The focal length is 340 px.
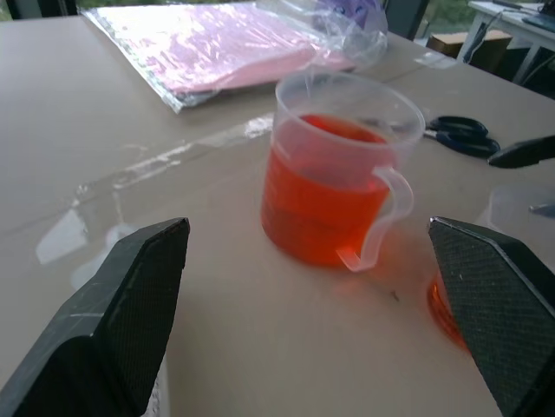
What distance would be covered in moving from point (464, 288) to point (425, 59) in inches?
23.28

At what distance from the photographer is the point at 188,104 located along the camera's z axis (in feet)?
1.146

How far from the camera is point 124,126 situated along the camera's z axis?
30.9cm

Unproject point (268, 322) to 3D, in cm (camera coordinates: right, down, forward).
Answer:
(-0.5, 6.3, 19.0)

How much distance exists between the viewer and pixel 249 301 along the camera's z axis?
0.649 feet

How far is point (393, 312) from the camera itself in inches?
8.15

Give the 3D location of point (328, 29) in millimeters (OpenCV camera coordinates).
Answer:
(75, -267, 509)

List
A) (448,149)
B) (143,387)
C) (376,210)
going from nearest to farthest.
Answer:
(143,387) < (376,210) < (448,149)

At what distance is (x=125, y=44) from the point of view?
419 mm

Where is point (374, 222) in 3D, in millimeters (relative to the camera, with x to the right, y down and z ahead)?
(58, 9, 206)

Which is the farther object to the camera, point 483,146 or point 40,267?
point 483,146

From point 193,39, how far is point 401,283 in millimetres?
375

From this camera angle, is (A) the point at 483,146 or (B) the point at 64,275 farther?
(A) the point at 483,146

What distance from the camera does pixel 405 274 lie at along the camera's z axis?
230 millimetres

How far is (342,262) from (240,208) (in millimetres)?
83

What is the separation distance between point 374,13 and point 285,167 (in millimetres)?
471

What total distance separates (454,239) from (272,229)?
0.504 ft

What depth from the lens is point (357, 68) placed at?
0.475 metres

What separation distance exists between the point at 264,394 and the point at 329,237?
0.312ft

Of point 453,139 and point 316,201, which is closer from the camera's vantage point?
point 316,201

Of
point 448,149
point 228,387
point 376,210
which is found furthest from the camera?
point 448,149

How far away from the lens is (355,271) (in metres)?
0.226

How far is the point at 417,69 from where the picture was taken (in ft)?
1.747
